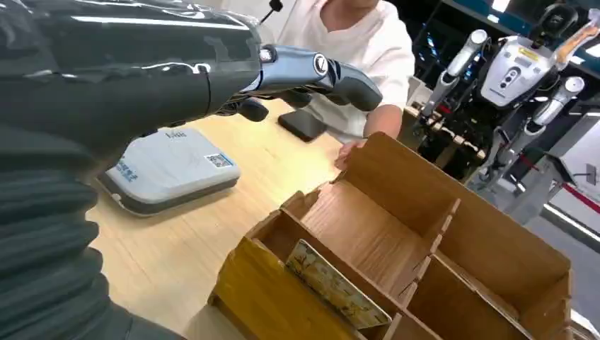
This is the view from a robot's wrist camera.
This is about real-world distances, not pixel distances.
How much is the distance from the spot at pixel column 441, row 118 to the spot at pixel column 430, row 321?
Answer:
About 2.238 m.
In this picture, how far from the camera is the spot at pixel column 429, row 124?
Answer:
2.230 m from the camera.
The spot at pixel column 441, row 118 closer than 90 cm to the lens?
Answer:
no
